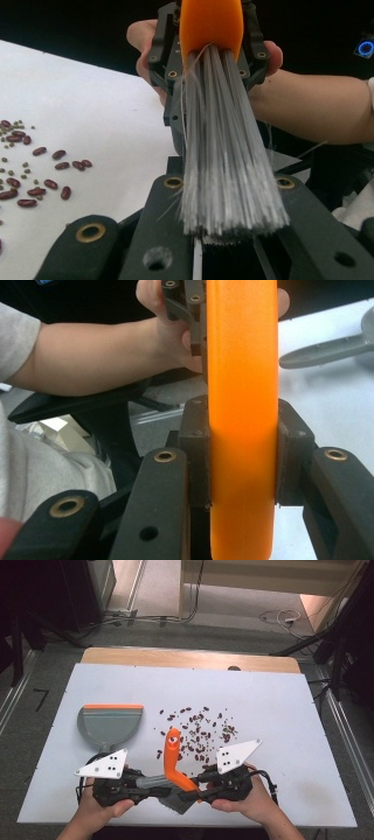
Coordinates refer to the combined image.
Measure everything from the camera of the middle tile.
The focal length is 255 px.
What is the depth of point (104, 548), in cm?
6.1
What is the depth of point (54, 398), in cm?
40.4
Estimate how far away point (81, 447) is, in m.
1.216
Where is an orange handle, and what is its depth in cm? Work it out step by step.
Position in the image: (241, 397)
Edges: (208, 419), (277, 419)
Size in the image = 277 - 208 = 69 px
True size: about 2.2 cm
Distance from the camera = focal length * true size / size in the image = 255 * 2.2 / 69 = 8.1 cm
